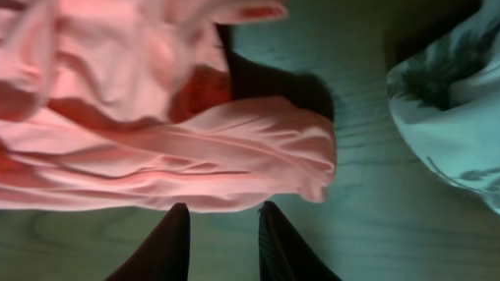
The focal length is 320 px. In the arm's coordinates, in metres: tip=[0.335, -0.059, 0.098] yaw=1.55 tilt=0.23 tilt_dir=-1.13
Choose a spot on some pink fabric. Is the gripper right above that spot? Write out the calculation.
Pink fabric: pixel (77, 117)
Going straight down, the gripper lands at: (263, 77)
Error right in the picture ≈ -0.127 m
Error up in the picture ≈ -0.040 m
Picture right, in the arm's axes = (cos(yaw), sin(yaw)) = (cos(1.55), sin(1.55)) = (0.021, 1.000)
Picture up, in the arm's axes = (-sin(yaw), cos(yaw)) = (-1.000, 0.021)
Move = error right × picture right + error up × picture up = -0.127 × (0.021, 1.000) + (-0.040) × (-1.000, 0.021) = (0.037, -0.128) m
Target = tip + move = (0.335, -0.059) + (0.037, -0.128) = (0.372, -0.187) m
Length of the move = √(0.037² + (-0.128)²) = 0.133 m
Lined up (within 0.02 m)? 0.133 ≥ 0.02, so no
